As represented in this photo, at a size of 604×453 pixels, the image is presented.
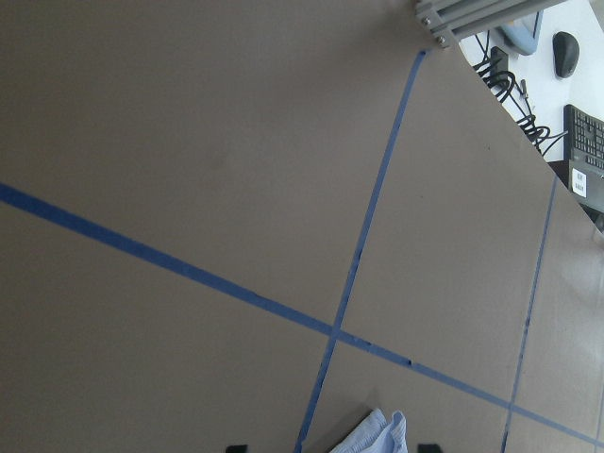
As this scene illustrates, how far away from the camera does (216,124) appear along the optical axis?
340 mm

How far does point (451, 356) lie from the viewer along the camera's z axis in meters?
0.54

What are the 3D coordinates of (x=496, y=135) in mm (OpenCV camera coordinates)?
(278, -134, 627)

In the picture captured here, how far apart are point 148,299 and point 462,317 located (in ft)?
1.34

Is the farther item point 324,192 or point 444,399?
point 444,399

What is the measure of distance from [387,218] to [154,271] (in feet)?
0.83

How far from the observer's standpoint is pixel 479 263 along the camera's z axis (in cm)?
58.9

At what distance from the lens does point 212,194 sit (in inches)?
13.15

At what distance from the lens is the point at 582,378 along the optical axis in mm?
832

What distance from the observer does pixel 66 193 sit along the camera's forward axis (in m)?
0.28

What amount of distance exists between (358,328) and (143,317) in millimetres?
213

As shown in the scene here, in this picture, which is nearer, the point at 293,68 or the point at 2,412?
the point at 2,412

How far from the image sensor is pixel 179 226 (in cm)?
31.8

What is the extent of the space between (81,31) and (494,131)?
21.06 inches

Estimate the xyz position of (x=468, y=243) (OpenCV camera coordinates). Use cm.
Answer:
(21.7, 1.8, 57.3)

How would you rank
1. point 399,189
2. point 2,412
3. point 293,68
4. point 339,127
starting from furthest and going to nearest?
point 399,189, point 339,127, point 293,68, point 2,412

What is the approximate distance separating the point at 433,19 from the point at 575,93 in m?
0.81

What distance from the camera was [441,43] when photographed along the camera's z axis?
20.64 inches

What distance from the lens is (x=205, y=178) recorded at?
0.33m

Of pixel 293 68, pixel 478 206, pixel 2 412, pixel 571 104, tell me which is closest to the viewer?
pixel 2 412

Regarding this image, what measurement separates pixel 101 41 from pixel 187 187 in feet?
0.36

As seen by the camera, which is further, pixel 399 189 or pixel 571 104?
pixel 571 104

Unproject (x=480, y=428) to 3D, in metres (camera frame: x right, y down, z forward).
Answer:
(0.239, 0.268, 0.587)
